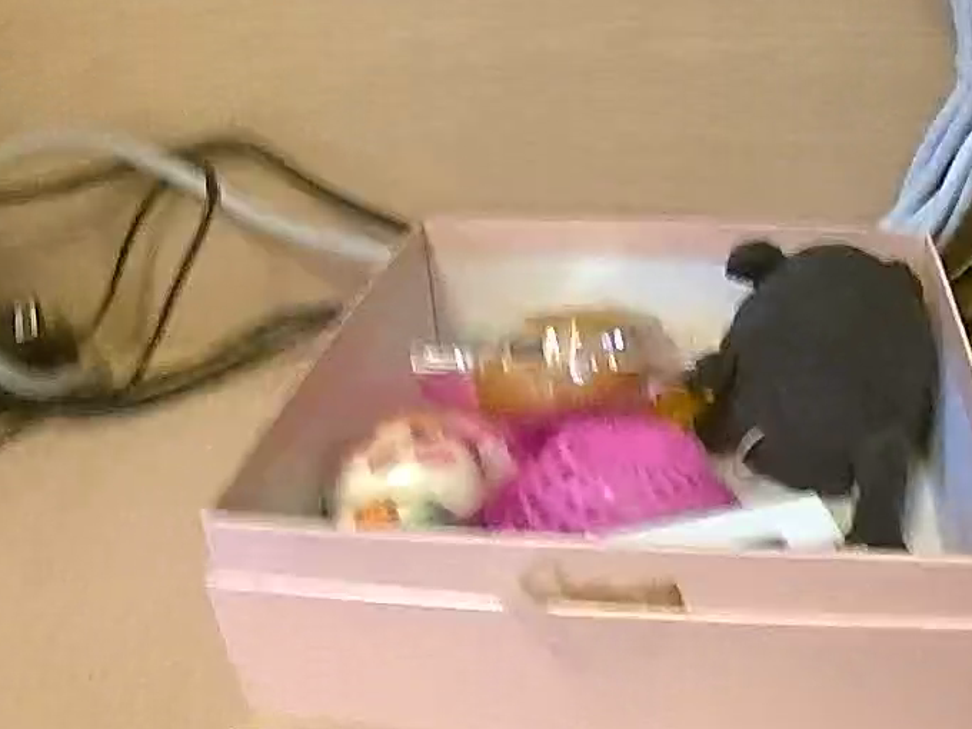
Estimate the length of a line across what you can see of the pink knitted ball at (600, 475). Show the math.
Actual span ≈ 6.0 cm
Opposite edges: (515, 475), (719, 475)
Span in the image = 719 − 515 = 204 px
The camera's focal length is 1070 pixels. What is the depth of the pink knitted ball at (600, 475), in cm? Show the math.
Distance from the camera = focal length × actual span ÷ span in the image = 1070 × 6.0 ÷ 204 = 31.5 cm
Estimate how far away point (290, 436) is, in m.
0.28
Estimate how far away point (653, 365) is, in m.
0.33
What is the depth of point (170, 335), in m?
0.44
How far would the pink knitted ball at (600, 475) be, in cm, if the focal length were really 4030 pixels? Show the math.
Distance from the camera = focal length × actual span ÷ span in the image = 4030 × 6.0 ÷ 204 = 118.5 cm
